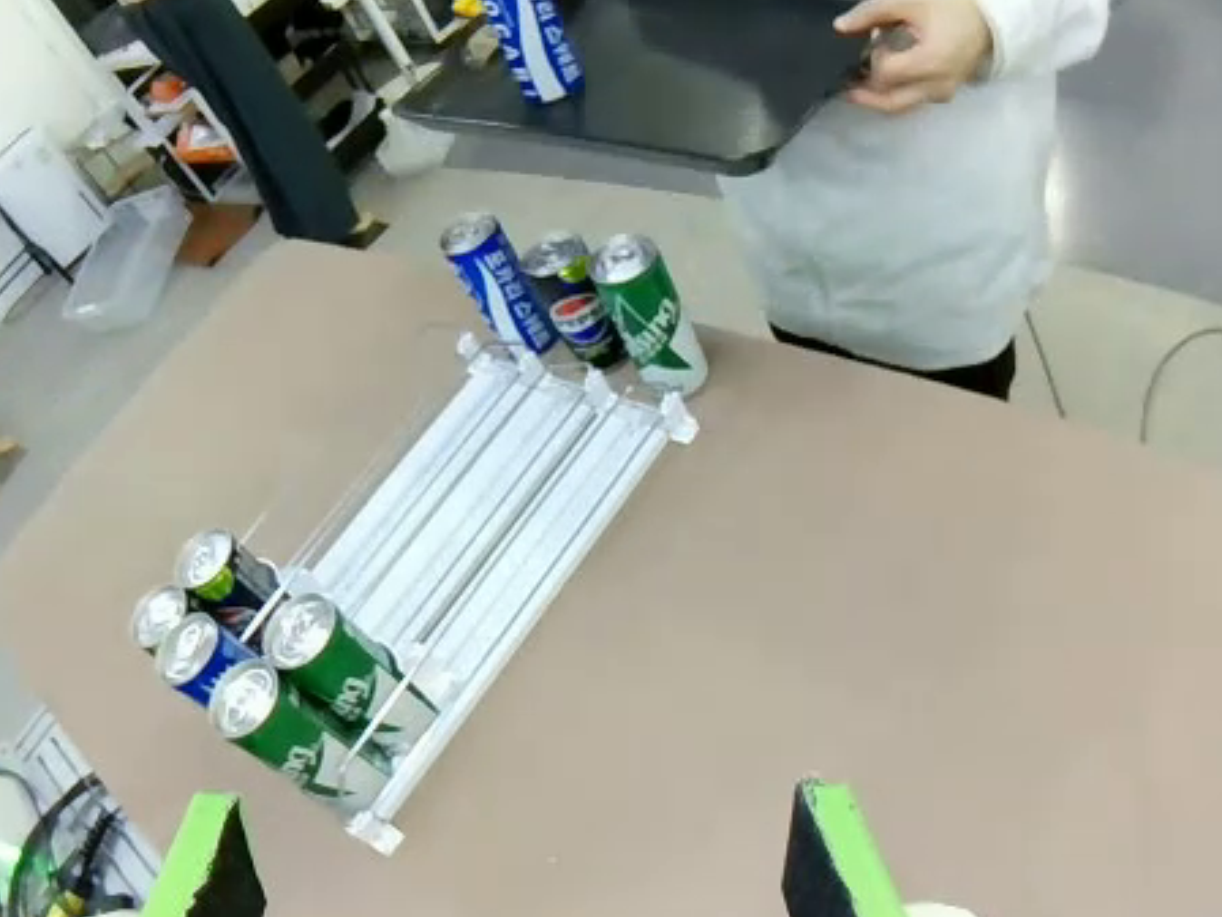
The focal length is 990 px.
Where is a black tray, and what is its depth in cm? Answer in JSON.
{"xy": [714, 53], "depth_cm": 64.2}
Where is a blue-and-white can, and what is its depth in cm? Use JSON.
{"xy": [477, 248], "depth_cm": 76.9}
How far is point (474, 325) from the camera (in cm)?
92.3
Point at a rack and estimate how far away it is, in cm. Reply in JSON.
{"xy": [466, 526], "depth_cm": 76.2}
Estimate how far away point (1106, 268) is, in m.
1.737
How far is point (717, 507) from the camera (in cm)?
68.2
